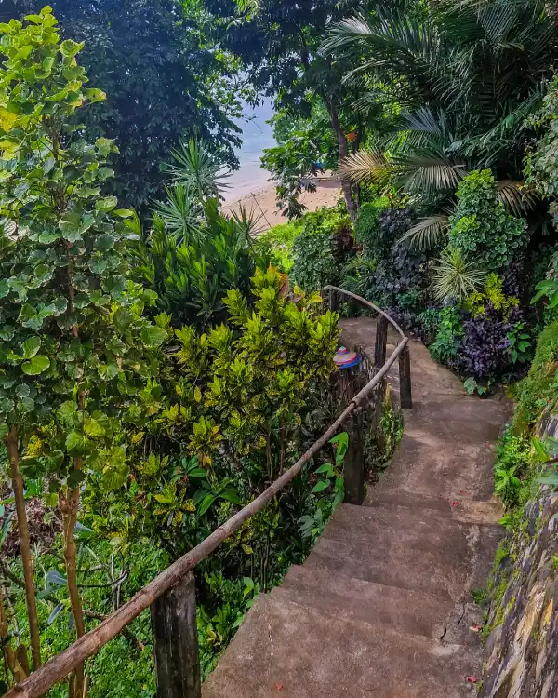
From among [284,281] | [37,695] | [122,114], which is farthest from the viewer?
[122,114]

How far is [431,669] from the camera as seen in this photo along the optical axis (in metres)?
2.11

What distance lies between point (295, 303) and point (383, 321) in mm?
2413

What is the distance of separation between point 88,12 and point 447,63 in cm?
835

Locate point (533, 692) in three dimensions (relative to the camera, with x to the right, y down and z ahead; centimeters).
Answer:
(68, 92, 140)

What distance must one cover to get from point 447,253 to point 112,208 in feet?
18.4

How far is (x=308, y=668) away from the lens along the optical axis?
2127 mm

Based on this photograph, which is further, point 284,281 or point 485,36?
point 485,36

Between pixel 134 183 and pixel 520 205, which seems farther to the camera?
pixel 134 183

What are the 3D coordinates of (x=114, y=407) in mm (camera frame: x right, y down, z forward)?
(-579, 205, 1830)

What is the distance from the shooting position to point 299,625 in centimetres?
234

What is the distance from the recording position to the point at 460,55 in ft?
20.0

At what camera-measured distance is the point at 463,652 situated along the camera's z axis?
2.21 metres

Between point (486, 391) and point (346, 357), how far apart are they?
75.1 inches

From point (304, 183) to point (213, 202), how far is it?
6.28m

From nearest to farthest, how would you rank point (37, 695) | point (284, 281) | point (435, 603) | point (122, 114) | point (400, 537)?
point (37, 695) → point (435, 603) → point (400, 537) → point (284, 281) → point (122, 114)

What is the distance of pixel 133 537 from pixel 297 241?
6858 millimetres

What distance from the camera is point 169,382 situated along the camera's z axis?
345 cm

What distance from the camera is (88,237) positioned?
1.61 m

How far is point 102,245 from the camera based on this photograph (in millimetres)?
1604

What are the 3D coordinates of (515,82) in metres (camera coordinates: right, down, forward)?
(2.88, -3.24, 6.32)

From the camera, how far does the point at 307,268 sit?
910cm

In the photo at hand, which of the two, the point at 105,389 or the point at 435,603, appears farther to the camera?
the point at 435,603
